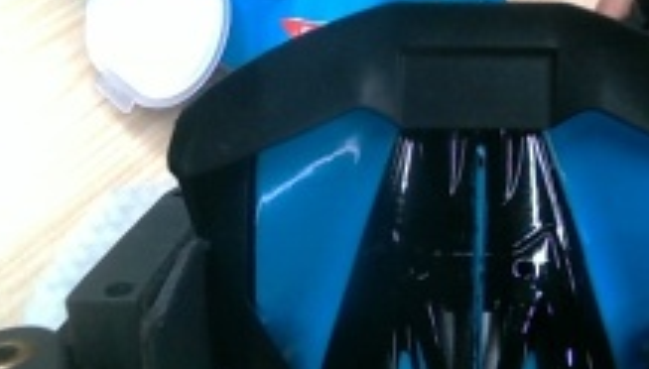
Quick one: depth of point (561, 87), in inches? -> 2.6 in
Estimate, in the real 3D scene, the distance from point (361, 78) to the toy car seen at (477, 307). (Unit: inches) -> 1.1 in
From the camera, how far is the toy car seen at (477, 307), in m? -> 0.069 m
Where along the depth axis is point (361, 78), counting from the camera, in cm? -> 7.0 cm
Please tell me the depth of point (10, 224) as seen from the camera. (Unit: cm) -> 24.9 cm
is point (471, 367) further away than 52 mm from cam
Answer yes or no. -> Yes
